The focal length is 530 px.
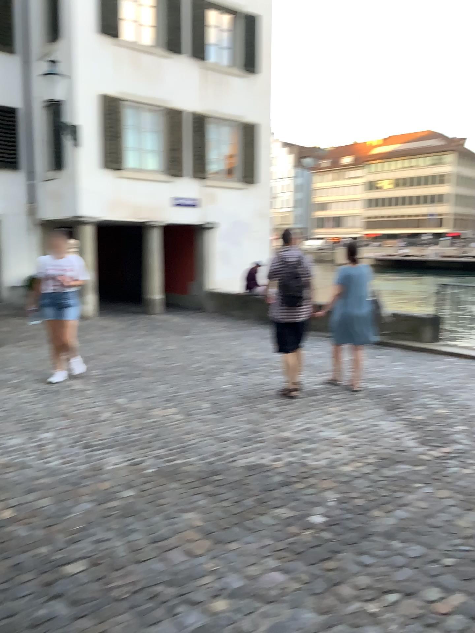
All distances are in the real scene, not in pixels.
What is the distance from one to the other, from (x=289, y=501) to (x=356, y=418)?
182 centimetres

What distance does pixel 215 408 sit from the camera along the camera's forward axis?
4.92 m

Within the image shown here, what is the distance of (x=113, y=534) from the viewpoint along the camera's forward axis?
2.68 metres

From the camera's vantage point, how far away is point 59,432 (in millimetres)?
4117

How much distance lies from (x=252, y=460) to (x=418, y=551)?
1.36 metres

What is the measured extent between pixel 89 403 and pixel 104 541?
242 cm

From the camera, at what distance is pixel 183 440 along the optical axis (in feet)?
13.3

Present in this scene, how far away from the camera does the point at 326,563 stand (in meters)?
2.45

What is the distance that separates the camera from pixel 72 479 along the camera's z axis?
3.30 m

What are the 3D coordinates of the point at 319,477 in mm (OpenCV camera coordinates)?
(534, 1084, 3410)

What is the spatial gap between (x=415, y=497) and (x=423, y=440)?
3.54 ft

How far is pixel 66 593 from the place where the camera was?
2.21 metres

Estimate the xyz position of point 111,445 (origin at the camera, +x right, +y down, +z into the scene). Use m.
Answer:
(-0.92, 1.00, 3.89)

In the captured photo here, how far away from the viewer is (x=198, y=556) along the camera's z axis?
249 centimetres

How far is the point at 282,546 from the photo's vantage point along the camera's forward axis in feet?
8.48

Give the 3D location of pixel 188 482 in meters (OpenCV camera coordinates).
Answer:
(-0.30, 1.08, 3.29)
